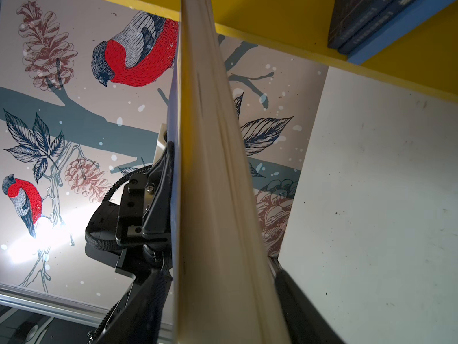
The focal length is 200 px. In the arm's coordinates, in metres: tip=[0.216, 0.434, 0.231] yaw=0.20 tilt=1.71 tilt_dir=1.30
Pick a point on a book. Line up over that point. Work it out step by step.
Book: pixel (389, 14)
Where the gripper would land: right of the image
Error right in the image ≈ 0.164 m (measured in the arm's xy plane; from this camera angle, the point appears left of the landing spot)
Error up in the image ≈ 0.022 m
Image right, in the arm's axes = (cos(yaw), sin(yaw)) = (cos(0.20), sin(0.20)) = (0.980, 0.199)
Image up, in the arm's axes = (-sin(yaw), cos(yaw)) = (-0.199, 0.980)
Move = error right * image right + error up * image up = 0.164 * (0.980, 0.199) + 0.022 * (-0.199, 0.980) = (0.156, 0.054) m
New position = tip + move = (0.216, 0.434) + (0.156, 0.054) = (0.372, 0.488) m
Length of the move = sqrt(0.156^2 + 0.054^2) = 0.165 m
Lined up before moving (within 0.02 m)? 0.165 >= 0.02, so no
